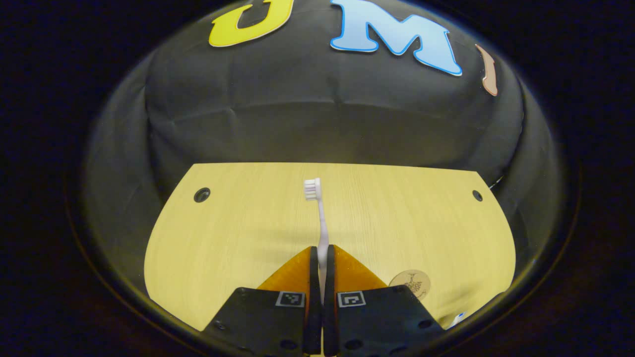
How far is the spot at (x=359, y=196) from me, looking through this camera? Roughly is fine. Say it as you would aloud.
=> thirty-seven centimetres
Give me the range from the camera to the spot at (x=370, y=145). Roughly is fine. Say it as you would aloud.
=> forty-five centimetres
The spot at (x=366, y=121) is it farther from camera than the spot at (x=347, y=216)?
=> yes
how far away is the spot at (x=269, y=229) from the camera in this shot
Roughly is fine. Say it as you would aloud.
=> twenty-nine centimetres
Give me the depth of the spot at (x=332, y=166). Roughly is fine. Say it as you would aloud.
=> forty-five centimetres
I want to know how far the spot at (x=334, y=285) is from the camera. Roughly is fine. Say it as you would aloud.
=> eight centimetres
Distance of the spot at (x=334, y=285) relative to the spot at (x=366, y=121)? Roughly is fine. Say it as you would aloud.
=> forty-four centimetres
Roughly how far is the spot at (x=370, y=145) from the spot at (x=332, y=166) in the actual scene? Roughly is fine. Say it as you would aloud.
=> fourteen centimetres
